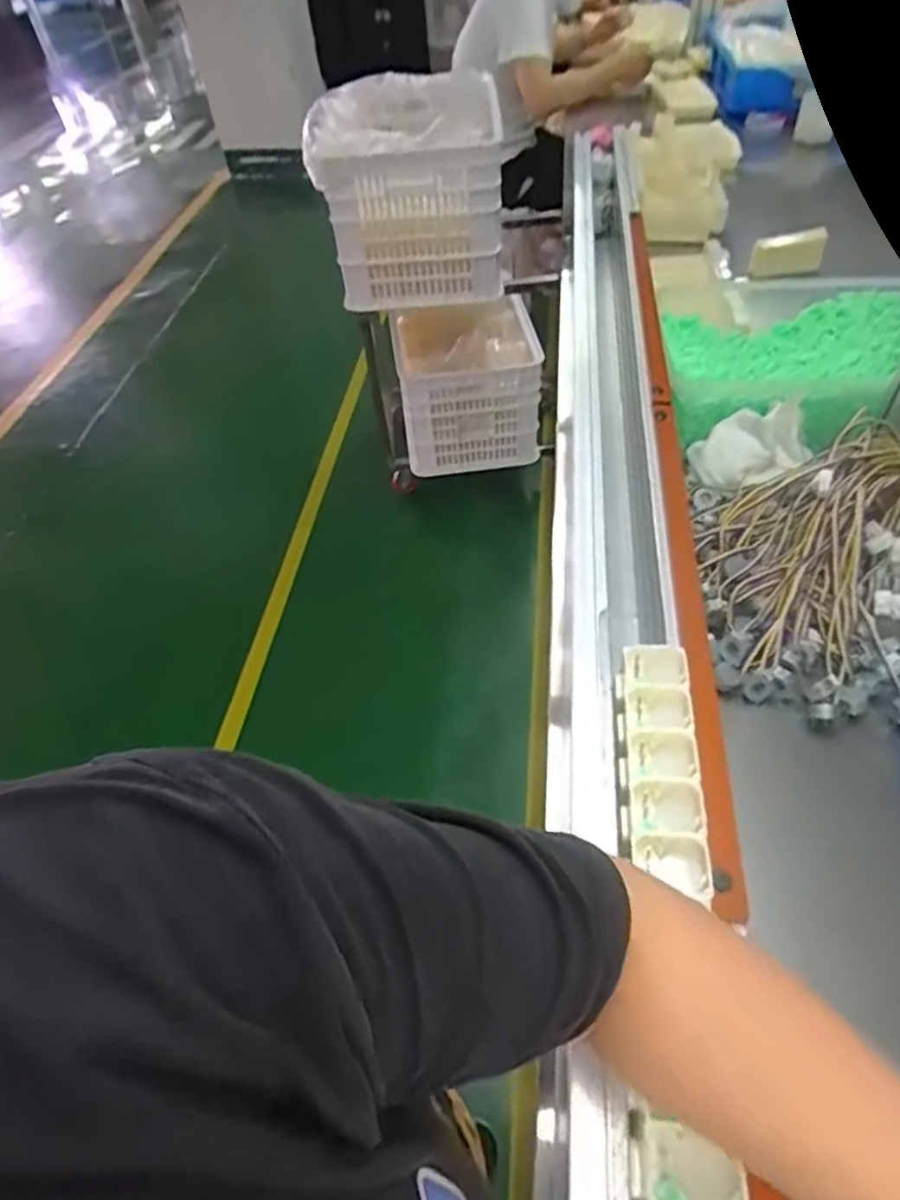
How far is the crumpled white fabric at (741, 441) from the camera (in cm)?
74.5
